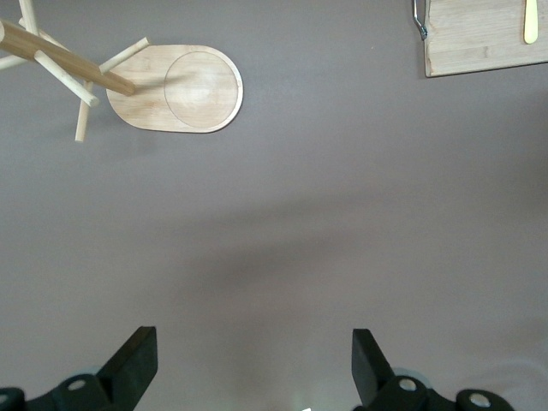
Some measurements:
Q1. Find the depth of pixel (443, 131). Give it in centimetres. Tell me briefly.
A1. The estimated depth of pixel (443, 131) from the camera is 58.1 cm.

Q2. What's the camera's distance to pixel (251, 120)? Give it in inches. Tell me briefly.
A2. The distance between the lens and pixel (251, 120) is 21.9 in.

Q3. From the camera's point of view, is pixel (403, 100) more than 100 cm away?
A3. no

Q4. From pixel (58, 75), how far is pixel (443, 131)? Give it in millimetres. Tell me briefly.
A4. Taking depth into account, pixel (58, 75) and pixel (443, 131) are 566 mm apart.

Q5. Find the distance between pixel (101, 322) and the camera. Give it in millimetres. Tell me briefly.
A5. Pixel (101, 322) lies at roughly 613 mm from the camera.

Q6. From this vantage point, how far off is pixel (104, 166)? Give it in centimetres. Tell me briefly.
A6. In camera coordinates, pixel (104, 166) has a depth of 55.5 cm.

